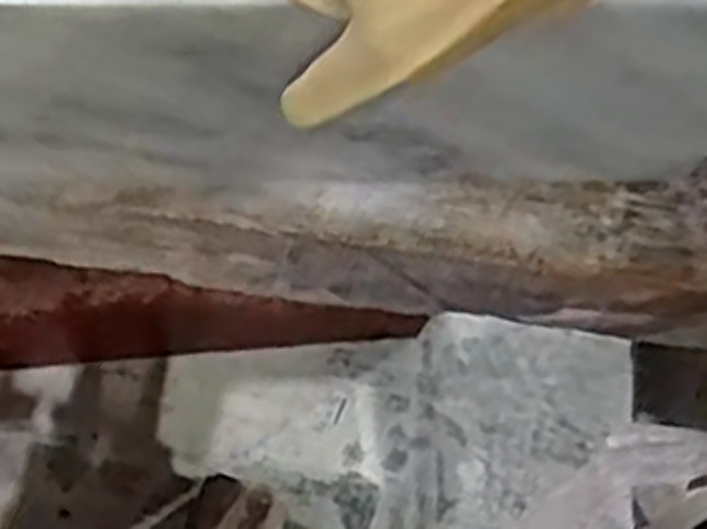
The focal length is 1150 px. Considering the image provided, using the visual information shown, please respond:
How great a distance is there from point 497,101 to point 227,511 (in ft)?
2.118

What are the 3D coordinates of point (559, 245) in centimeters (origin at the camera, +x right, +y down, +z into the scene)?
(9.8, -0.9, 58.0)

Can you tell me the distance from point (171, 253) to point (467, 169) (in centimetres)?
15.5

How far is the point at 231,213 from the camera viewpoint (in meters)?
0.556

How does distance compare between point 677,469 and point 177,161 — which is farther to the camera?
point 677,469

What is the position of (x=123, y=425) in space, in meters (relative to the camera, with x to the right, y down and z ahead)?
(-0.234, 0.164, 1.144)

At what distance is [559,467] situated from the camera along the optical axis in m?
1.227

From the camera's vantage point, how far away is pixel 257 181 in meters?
0.552

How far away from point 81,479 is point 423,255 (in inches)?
26.12

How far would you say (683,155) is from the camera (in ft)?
1.890

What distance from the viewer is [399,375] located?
1228 millimetres

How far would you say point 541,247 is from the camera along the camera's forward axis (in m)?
0.579

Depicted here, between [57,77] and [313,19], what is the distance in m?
0.111

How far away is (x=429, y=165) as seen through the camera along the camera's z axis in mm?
561

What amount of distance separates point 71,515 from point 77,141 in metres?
0.696

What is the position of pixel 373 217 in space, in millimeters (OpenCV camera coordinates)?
(9, -23, 570)

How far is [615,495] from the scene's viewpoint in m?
0.646

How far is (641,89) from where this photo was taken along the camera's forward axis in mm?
509

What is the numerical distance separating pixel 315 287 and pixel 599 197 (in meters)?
0.150
